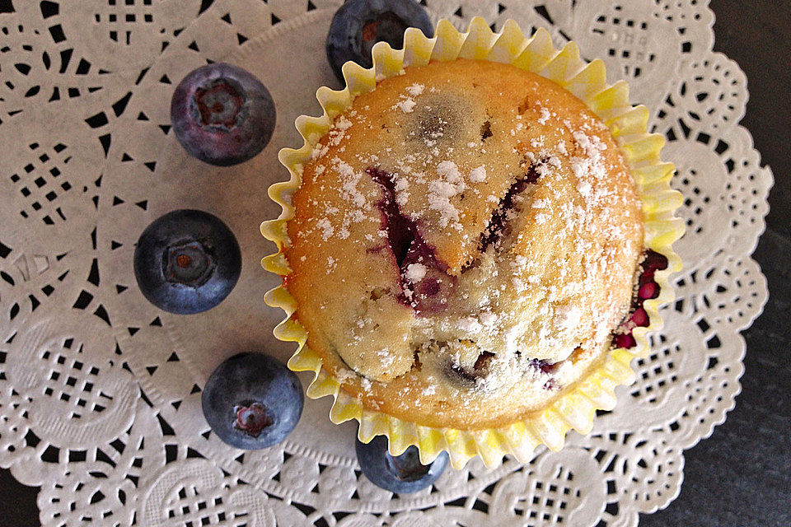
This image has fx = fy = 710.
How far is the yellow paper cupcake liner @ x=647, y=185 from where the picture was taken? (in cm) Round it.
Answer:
about 12 cm
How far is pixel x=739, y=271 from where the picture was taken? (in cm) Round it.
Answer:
about 14 cm
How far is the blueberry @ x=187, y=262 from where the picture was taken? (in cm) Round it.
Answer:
about 12 cm
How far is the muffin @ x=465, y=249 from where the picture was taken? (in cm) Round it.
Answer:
about 10 cm
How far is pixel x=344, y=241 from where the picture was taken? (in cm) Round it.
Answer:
about 10 cm
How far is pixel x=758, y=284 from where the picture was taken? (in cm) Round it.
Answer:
about 14 cm
